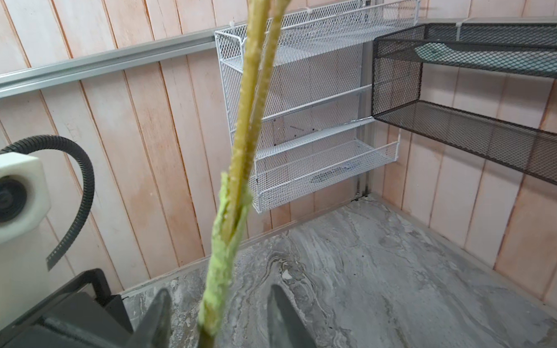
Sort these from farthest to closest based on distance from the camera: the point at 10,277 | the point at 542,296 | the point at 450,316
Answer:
the point at 542,296
the point at 450,316
the point at 10,277

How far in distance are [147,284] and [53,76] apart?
18.15 inches

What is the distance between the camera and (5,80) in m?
0.334

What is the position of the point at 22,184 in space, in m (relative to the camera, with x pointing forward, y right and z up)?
(0.103, -0.112, -0.005)

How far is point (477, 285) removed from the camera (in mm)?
573

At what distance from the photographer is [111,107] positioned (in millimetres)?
446

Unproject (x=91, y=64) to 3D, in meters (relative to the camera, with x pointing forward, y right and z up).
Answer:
(0.385, -0.301, 0.164)

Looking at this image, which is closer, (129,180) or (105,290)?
(105,290)

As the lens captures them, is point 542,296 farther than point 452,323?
Yes

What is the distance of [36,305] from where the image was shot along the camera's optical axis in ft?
0.418

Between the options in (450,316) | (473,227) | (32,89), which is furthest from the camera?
(473,227)

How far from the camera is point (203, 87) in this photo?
51.5 cm

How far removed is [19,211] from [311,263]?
0.557 m

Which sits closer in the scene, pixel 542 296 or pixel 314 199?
pixel 542 296

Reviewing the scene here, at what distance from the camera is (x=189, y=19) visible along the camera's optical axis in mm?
454

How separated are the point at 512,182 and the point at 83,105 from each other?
0.725 metres

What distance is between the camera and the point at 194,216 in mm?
628

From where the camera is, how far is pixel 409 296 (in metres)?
0.555

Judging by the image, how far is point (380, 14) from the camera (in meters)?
0.563

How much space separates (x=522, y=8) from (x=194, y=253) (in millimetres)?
702

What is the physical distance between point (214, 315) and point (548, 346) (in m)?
0.585

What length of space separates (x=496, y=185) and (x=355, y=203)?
0.864ft

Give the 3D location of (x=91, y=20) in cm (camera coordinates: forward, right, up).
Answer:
(37.9, -30.0, 23.2)
